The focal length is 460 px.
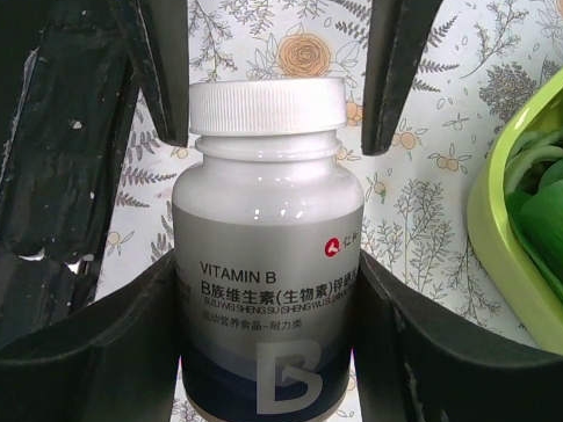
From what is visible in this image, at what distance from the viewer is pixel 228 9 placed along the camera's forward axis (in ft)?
1.115

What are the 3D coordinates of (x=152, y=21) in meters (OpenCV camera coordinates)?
(-0.029, -0.042, 0.099)

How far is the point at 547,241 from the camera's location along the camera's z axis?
9.01 inches

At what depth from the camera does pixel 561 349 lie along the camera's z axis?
10.38 inches

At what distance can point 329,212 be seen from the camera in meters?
0.104

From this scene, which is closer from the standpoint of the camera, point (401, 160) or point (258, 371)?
point (258, 371)

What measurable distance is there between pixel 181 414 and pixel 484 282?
21.8 centimetres

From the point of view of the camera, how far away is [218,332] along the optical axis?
0.110 m

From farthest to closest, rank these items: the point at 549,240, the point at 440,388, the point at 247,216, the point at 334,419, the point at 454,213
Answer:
the point at 454,213 → the point at 334,419 → the point at 549,240 → the point at 247,216 → the point at 440,388

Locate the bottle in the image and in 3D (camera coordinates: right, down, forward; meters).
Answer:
(267, 312), at (-0.003, 0.023, 0.105)

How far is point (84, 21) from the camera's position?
1.078ft

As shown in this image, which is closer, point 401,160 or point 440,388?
point 440,388

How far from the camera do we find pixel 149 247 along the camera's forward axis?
298 millimetres

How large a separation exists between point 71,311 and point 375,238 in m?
0.205

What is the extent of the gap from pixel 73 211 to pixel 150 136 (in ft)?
0.236

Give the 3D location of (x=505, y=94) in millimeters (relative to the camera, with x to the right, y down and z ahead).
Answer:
(172, -89, 348)

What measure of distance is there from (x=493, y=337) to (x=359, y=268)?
1.96 inches

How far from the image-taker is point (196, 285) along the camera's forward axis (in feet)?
0.362
